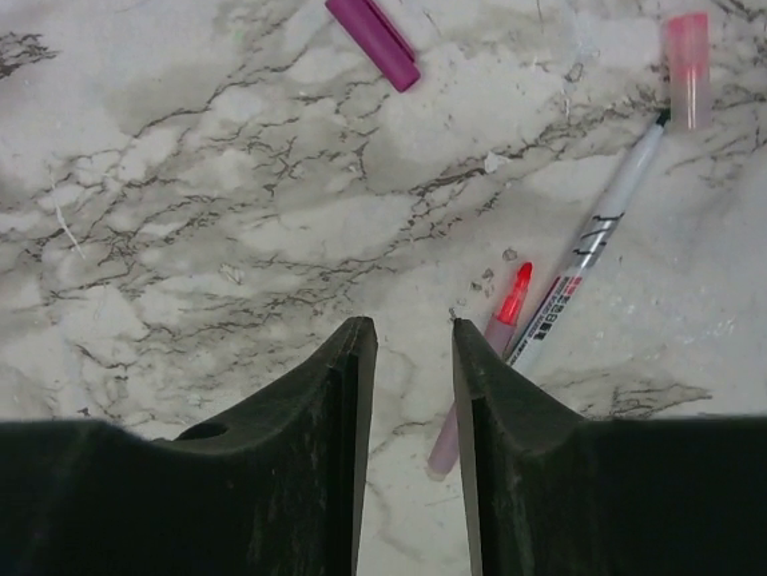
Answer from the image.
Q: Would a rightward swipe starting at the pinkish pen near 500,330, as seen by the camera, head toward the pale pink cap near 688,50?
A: yes
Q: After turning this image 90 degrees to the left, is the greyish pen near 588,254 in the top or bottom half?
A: top
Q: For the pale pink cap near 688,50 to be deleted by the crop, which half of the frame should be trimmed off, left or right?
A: right
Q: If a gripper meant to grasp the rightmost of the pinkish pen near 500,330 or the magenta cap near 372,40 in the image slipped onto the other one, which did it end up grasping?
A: the magenta cap
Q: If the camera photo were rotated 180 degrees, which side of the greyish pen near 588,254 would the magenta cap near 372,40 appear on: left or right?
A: right
